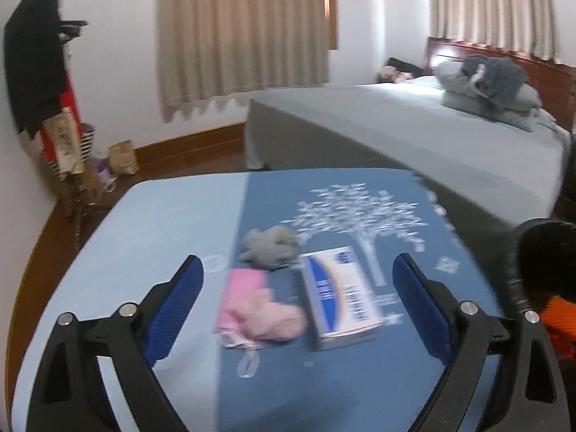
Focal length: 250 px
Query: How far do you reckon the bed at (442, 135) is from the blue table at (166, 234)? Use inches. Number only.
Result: 36.5
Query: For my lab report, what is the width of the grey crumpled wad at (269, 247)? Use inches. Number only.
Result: 1.8
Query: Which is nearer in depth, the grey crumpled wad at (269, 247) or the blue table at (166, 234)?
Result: grey crumpled wad
